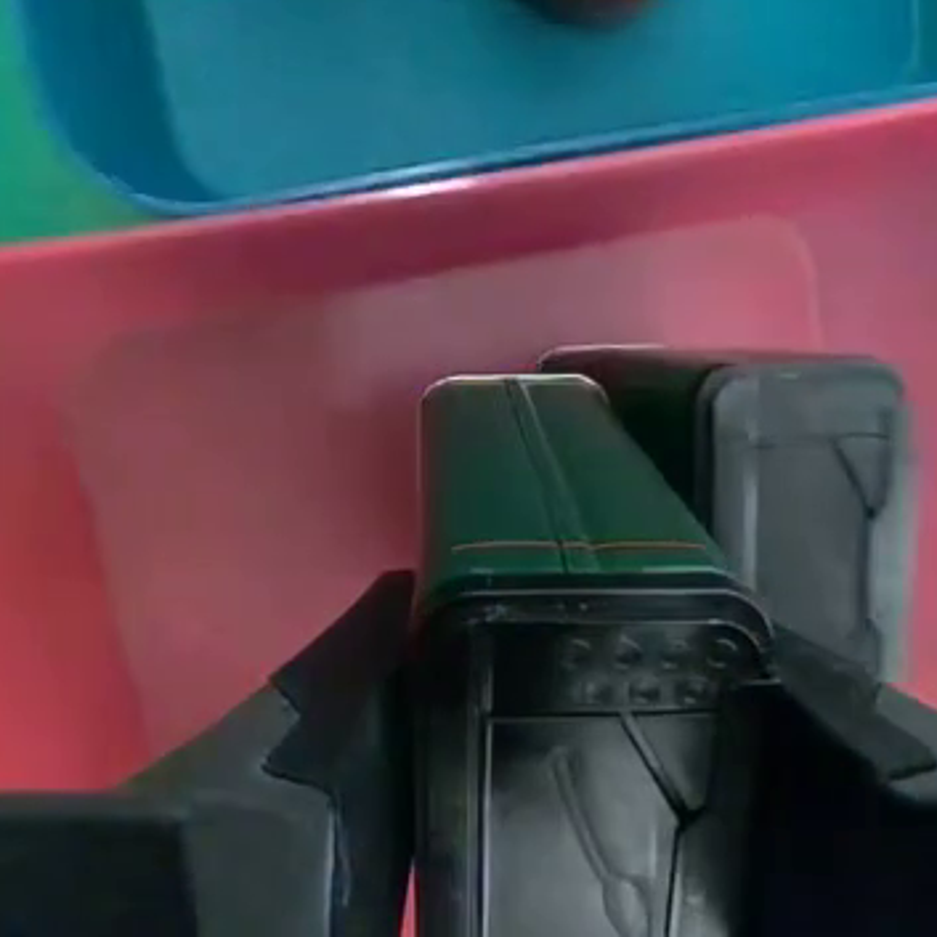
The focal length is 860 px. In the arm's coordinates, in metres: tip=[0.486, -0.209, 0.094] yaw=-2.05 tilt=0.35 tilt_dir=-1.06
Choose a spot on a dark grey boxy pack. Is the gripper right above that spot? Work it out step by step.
Dark grey boxy pack: pixel (572, 513)
Where the gripper would land: (540, 611)
Offset right in the picture ≈ -0.003 m
Offset up in the picture ≈ 0.015 m
Picture right, in the arm's axes = (cos(yaw), sin(yaw)) = (cos(-2.05), sin(-2.05)) = (-0.461, -0.887)
Picture up, in the arm's axes = (-sin(yaw), cos(yaw)) = (0.887, -0.461)
Move = offset right × picture right + offset up × picture up = -0.003 × (-0.461, -0.887) + 0.015 × (0.887, -0.461) = (0.015, -0.004) m
Target = tip + move = (0.486, -0.209) + (0.015, -0.004) = (0.501, -0.213) m
Length of the move = √(0.015² + (-0.004)²) = 0.016 m
Lined up (within 0.02 m)? 0.016 < 0.02, so yes
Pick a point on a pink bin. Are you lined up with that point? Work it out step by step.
Pink bin: pixel (134, 404)
Where the gripper would land: (540, 611)
Offset right in the picture ≈ -0.062 m
Offset up in the picture ≈ 0.026 m
Picture right, in the arm's axes = (cos(yaw), sin(yaw)) = (cos(-2.05), sin(-2.05)) = (-0.461, -0.887)
Picture up, in the arm's axes = (-sin(yaw), cos(yaw)) = (0.887, -0.461)
Move = offset right × picture right + offset up × picture up = -0.062 × (-0.461, -0.887) + 0.026 × (0.887, -0.461) = (0.052, 0.043) m
Target = tip + move = (0.486, -0.209) + (0.052, 0.043) = (0.538, -0.166) m
Length of the move = √(0.052² + 0.043²) = 0.067 m
Lined up (within 0.02 m)? 0.067 ≥ 0.02, so no
